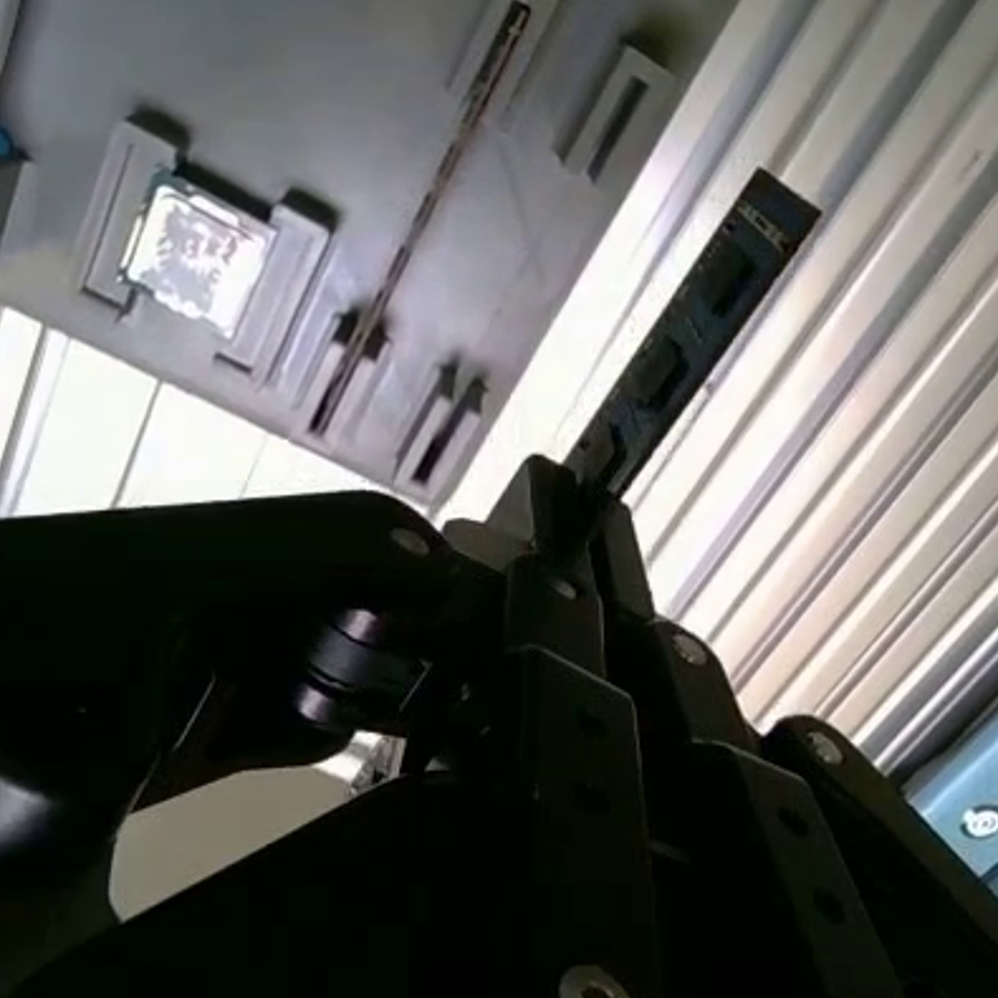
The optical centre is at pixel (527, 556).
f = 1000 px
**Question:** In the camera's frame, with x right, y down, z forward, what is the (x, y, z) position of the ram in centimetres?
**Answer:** (2.1, -2.8, 12.8)

